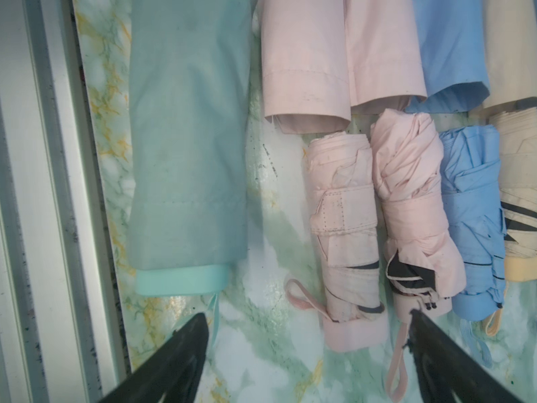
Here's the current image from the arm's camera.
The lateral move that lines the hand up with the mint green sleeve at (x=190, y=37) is 6.4 cm left.
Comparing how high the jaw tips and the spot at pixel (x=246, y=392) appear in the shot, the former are higher.
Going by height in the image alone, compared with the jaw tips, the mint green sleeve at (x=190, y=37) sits higher.
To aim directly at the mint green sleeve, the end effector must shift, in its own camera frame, up.
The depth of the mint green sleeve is 12.8 cm.
